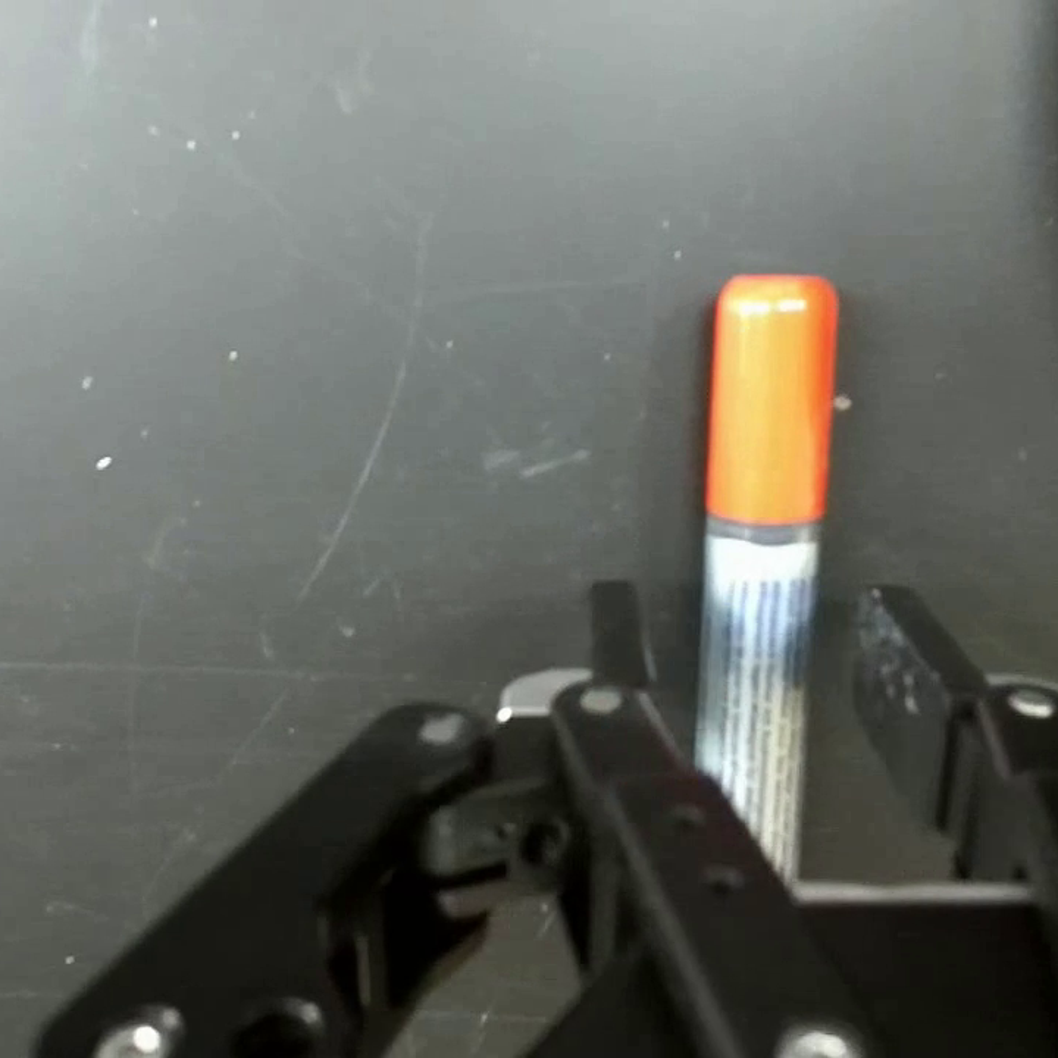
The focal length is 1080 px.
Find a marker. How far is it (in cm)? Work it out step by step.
Location: (775, 313)
Edges: (706, 571), (814, 577)
Size in pixels = sqrt((814 - 706)^2 + (577 - 571)^2) = 108 px
Actual size: about 1.7 cm
Distance from the camera = focal length * actual size / size in pixels = 1080 * 1.7 / 108 = 17.0 cm
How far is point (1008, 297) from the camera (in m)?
0.172
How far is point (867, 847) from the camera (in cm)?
19.7
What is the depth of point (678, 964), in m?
0.079
